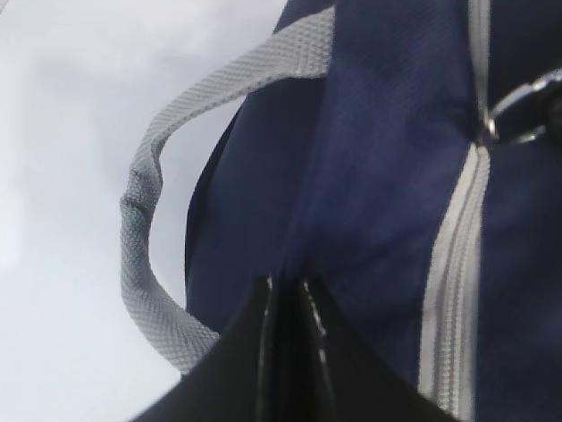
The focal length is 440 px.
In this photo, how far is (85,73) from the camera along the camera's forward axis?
13.30 inches

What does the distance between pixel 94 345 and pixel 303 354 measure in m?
0.251

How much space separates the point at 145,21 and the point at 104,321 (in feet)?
0.749

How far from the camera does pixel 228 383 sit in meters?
0.072

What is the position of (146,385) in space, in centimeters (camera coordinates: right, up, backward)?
(-8.8, -11.5, -29.6)

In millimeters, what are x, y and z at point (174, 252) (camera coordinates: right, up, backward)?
(-73, -29, -304)

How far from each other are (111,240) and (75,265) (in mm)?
29

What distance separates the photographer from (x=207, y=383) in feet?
0.236

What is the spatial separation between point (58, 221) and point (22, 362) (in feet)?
0.319

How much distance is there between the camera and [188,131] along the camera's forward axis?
0.320 m

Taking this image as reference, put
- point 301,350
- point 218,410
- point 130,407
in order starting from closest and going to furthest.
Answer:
point 218,410 → point 301,350 → point 130,407

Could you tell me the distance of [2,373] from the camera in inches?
11.89

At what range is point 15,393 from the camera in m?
0.299

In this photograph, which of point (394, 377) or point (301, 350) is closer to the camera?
point (394, 377)

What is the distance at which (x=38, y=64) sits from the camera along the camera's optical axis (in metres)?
0.341

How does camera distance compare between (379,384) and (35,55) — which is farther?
(35,55)

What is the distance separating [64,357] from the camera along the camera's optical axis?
30.2 cm
